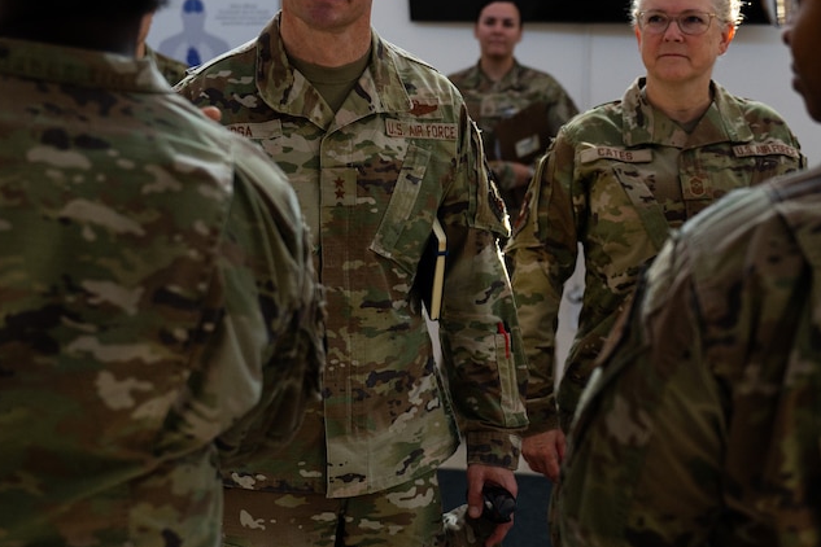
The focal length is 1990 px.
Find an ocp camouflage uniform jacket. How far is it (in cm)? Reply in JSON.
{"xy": [383, 268], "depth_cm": 275.7}
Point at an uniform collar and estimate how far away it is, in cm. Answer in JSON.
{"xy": [61, 65], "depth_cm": 190.4}
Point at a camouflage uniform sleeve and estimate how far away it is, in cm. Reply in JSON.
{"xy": [664, 450], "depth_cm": 190.8}
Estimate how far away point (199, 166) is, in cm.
192.9
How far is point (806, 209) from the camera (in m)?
1.862
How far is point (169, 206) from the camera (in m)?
1.905
